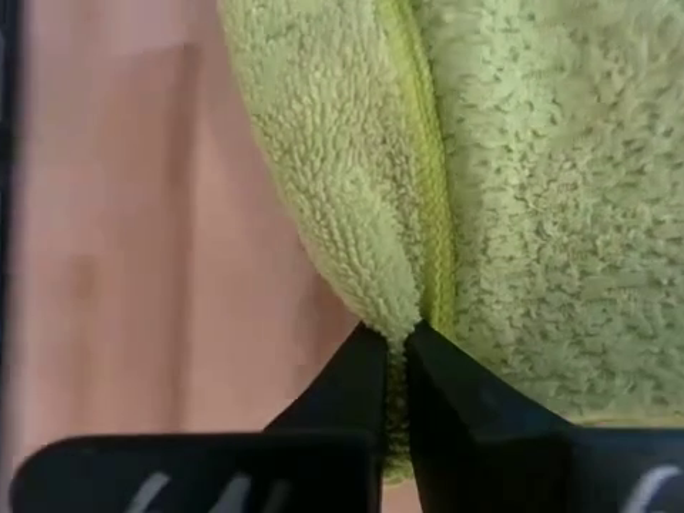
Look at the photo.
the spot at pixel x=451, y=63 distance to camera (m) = 0.091
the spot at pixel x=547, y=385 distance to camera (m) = 0.088
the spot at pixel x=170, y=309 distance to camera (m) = 0.136
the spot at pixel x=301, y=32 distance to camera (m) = 0.097
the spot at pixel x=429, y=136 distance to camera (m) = 0.093
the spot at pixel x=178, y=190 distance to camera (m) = 0.134
